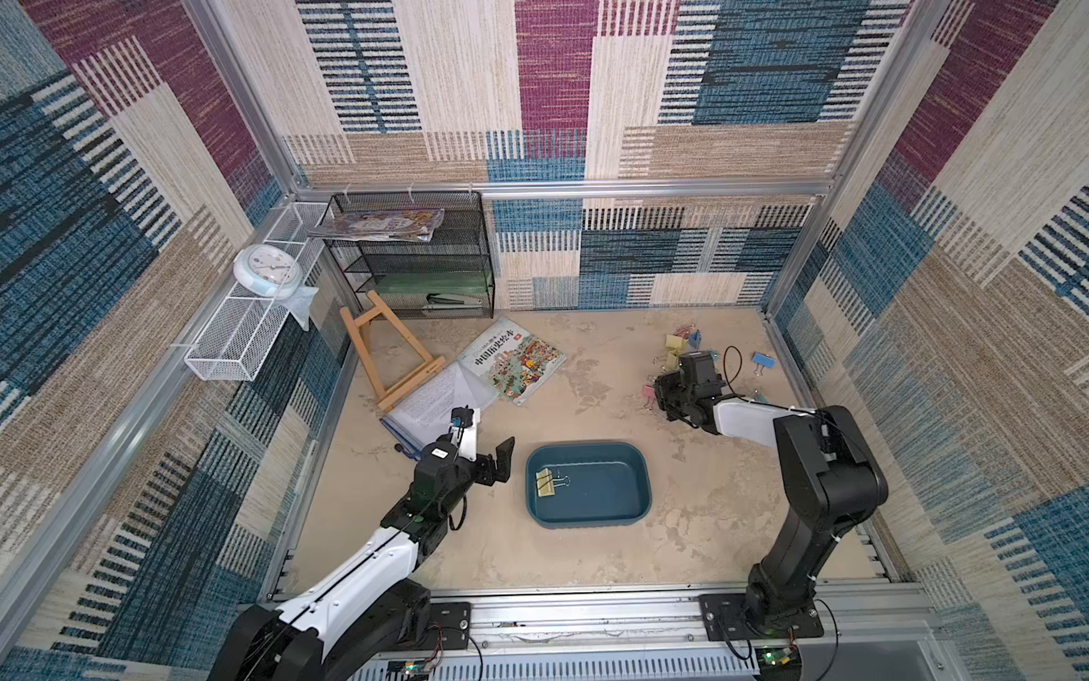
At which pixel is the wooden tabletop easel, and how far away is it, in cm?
(430, 365), 105.3 cm
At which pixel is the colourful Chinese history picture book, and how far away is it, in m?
(511, 361), 1.115 m
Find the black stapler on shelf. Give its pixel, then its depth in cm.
(435, 300), 112.5 cm
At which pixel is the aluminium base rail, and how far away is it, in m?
(586, 633), 0.740 m
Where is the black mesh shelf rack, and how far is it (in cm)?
(447, 274), 111.5 cm
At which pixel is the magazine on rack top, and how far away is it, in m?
(394, 225), 0.882 m
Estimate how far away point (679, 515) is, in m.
0.873
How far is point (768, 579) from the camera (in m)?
0.648
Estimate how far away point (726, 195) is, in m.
0.999
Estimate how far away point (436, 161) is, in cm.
91.6
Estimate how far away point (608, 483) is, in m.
0.911
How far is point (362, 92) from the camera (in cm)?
80.1
